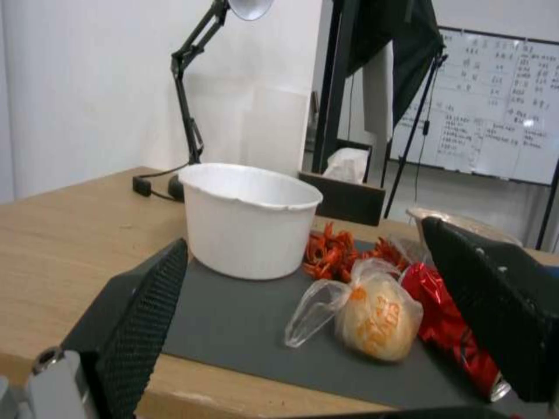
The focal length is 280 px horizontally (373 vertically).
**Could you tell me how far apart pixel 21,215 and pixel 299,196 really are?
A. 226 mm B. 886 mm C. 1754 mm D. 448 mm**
D. 448 mm

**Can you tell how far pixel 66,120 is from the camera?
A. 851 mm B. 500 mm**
A. 851 mm

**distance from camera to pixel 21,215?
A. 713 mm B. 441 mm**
B. 441 mm

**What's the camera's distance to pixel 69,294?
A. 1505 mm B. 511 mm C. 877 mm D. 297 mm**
D. 297 mm

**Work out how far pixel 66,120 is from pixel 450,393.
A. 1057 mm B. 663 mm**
A. 1057 mm

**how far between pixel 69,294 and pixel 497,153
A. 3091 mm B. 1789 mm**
A. 3091 mm

